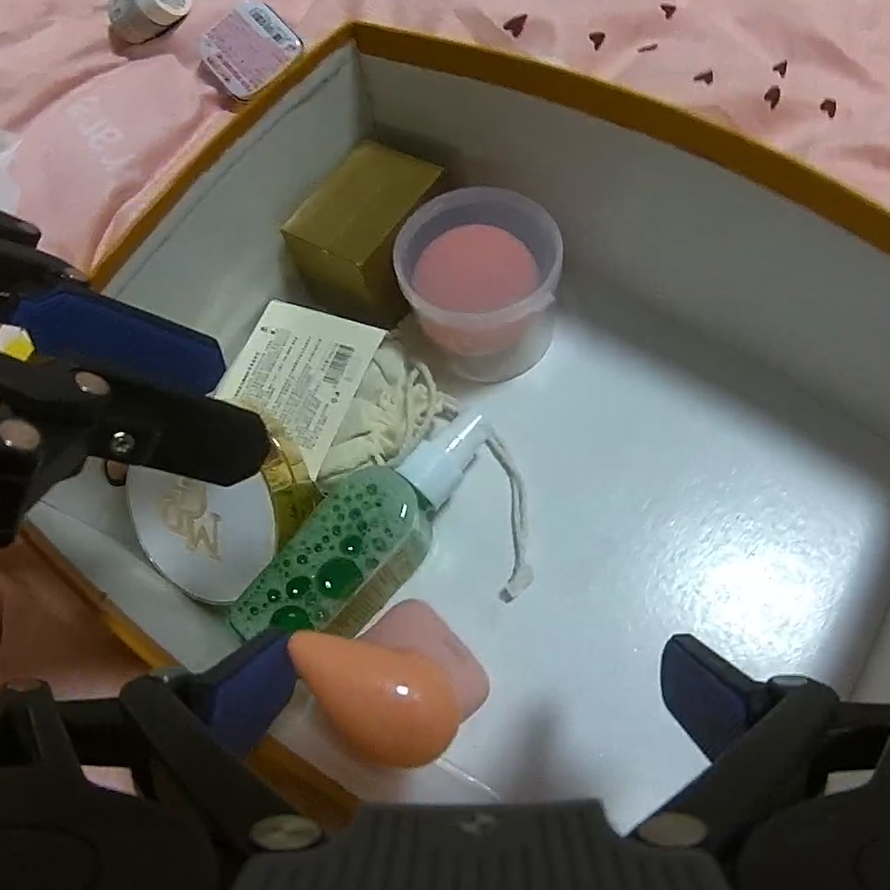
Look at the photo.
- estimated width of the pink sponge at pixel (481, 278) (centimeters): 4.4
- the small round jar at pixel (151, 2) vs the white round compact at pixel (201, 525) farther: small round jar
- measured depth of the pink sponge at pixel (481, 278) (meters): 0.236
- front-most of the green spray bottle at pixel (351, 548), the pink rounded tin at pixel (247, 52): green spray bottle
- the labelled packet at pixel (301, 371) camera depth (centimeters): 24.5
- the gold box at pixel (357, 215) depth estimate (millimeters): 234
